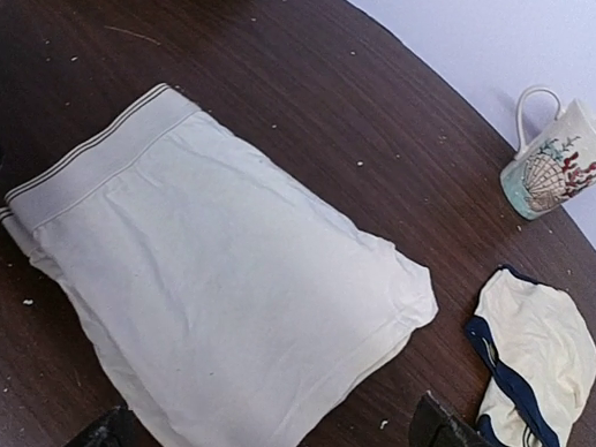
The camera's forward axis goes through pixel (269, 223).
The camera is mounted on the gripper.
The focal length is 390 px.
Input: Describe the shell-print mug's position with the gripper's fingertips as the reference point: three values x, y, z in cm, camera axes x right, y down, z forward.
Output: 31.3, -12.4, 22.7
